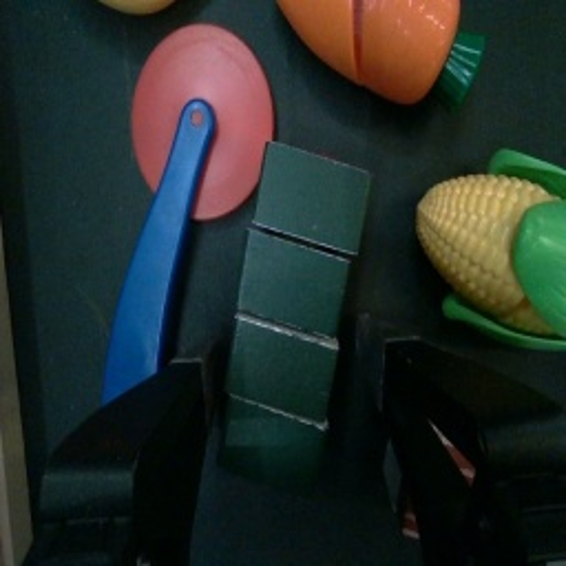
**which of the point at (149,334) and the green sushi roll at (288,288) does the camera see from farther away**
the point at (149,334)

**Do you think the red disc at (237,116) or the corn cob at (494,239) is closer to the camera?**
the corn cob

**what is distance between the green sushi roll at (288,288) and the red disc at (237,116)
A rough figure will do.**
0.06 m

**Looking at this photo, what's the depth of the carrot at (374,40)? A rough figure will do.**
0.12 m

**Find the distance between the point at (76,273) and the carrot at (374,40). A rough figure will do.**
0.14 m

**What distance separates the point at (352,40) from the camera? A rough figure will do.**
0.12 m

